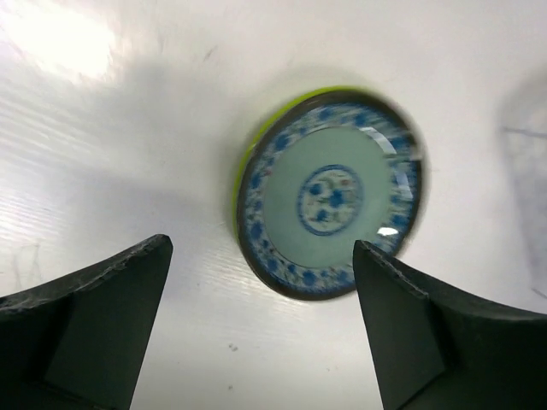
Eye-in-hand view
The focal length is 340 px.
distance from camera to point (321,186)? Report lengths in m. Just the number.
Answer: 0.24
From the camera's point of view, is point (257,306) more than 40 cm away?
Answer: Nope.
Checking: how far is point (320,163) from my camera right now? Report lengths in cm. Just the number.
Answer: 23
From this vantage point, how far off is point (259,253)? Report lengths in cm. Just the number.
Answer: 23
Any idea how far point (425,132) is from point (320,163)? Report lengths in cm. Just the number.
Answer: 10
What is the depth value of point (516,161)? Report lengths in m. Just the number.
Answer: 0.32
